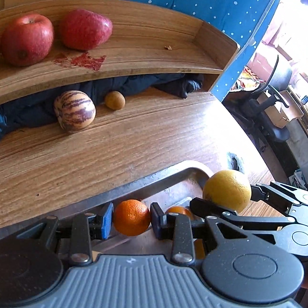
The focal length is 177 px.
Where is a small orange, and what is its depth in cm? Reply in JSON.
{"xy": [131, 221], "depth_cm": 13.2}
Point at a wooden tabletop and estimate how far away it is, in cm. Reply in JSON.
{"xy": [83, 161], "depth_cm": 19.6}
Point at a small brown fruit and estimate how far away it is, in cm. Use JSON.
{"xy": [115, 100], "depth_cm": 22.9}
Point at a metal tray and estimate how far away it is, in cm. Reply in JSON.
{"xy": [130, 185], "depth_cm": 18.3}
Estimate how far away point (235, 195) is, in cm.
15.2
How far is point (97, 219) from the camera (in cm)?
10.2
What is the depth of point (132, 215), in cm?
13.3
